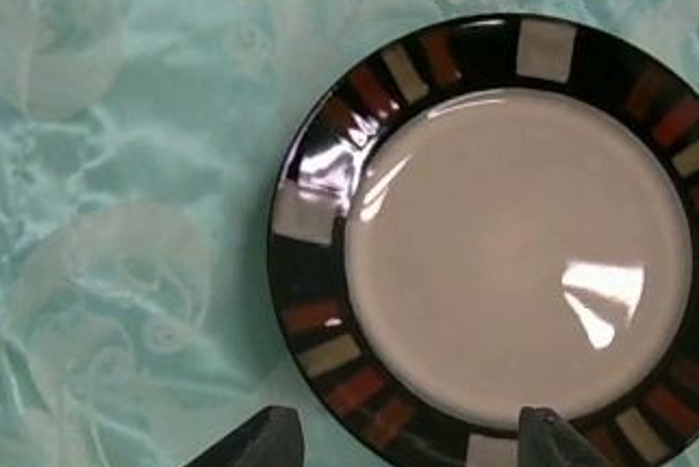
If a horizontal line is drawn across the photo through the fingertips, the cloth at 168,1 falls above it.
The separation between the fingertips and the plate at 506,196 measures 0.276 m.
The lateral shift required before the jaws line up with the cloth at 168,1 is 0.123 m left.
